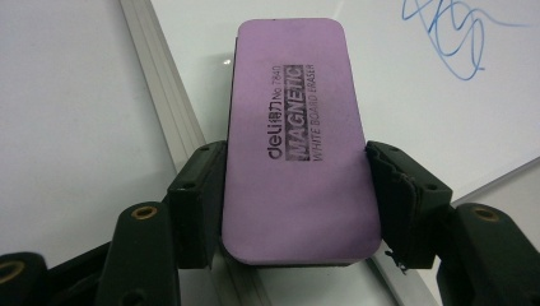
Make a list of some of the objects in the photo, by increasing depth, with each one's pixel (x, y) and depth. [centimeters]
whiteboard: [82, 140], 13.2 cm
whiteboard: [454, 86], 18.7 cm

